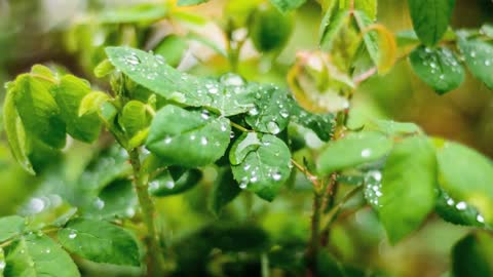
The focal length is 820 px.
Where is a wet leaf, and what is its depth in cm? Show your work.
Position in the image: (188, 136)
Edge pixels: (149, 133), (229, 139)
Size in the image = √((229 - 149)² + (139 - 133)²) = 80 px
True size ≈ 2.7 cm
Depth = focal length · true size / size in the image = 820 · 2.7 / 80 = 27.7 cm
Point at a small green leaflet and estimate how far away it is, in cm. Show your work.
Position in the image: (183, 82)
Edge pixels: (106, 51), (252, 106)
Size in the image = √((252 - 106)² + (106 - 51)²) = 156 px
True size ≈ 5.6 cm
Depth = focal length · true size / size in the image = 820 · 5.6 / 156 = 29.4 cm
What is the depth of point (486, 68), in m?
0.335
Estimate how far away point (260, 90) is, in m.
0.321
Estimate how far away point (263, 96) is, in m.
0.317
